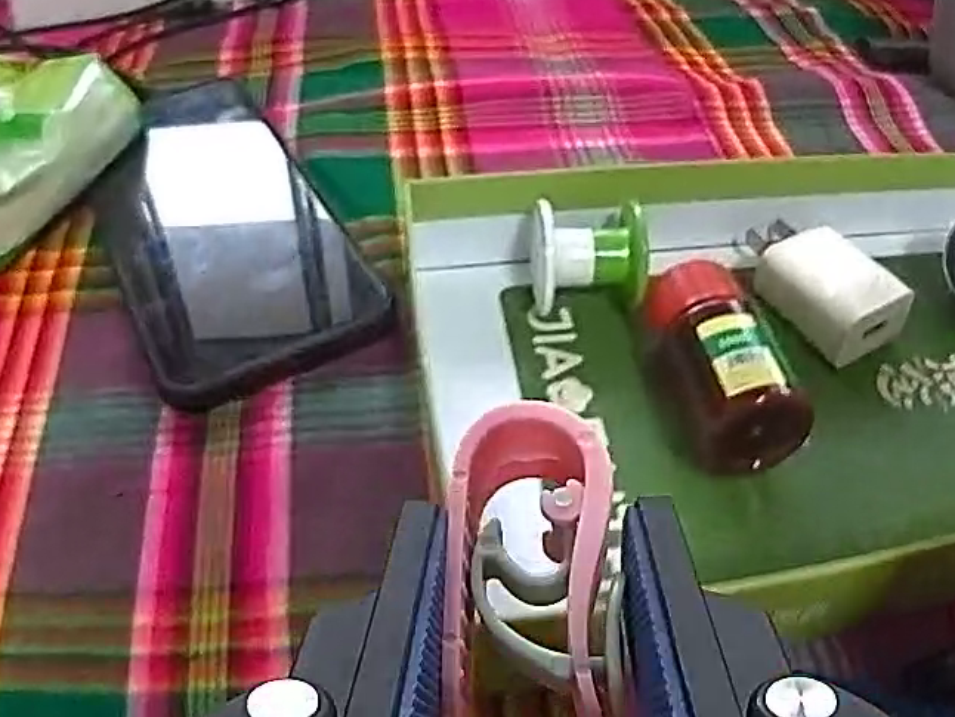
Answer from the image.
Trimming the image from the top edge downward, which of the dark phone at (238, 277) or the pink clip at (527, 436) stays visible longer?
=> the pink clip
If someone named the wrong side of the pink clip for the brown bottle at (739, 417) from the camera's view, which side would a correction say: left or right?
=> right
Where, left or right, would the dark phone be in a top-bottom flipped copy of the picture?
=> left
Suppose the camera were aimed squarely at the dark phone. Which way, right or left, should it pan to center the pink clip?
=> right
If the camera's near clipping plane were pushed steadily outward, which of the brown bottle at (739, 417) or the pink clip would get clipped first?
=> the pink clip
